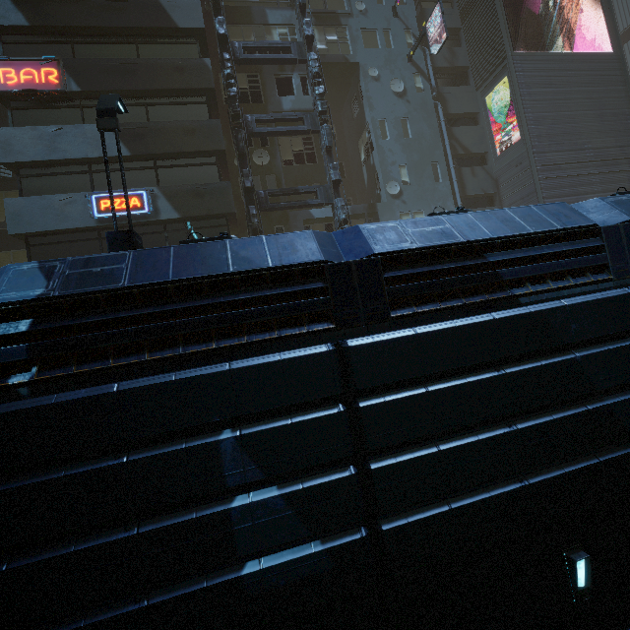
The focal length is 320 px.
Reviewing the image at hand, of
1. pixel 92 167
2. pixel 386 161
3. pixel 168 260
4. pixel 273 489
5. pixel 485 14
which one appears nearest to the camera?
pixel 273 489

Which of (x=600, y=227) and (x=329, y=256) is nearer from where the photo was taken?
(x=329, y=256)

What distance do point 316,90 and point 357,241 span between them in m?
16.1

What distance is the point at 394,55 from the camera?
20.1 meters

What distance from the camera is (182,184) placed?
14.1m

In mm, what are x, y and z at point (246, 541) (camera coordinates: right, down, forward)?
(-957, 3174, 4406)

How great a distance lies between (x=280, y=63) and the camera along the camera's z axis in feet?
55.6

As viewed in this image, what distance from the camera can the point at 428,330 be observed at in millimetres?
5195

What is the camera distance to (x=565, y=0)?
24.3 m

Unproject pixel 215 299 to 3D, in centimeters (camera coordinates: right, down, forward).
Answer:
(-160, -24, 505)

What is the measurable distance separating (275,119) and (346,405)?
16551 mm

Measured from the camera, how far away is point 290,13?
62.4 feet

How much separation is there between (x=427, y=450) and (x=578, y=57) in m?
29.5

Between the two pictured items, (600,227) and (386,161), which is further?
(386,161)

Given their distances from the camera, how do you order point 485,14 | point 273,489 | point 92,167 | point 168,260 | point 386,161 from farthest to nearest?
1. point 485,14
2. point 386,161
3. point 92,167
4. point 168,260
5. point 273,489

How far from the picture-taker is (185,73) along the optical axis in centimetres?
1453

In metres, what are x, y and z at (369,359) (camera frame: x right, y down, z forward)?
(0.86, 0.70, 4.96)

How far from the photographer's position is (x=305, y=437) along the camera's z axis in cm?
468

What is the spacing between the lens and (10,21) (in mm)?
13352

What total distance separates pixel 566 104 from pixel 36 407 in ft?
97.4

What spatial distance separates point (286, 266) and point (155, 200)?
1146 cm

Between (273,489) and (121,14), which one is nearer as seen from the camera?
(273,489)

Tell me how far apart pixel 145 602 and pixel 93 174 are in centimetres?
1571
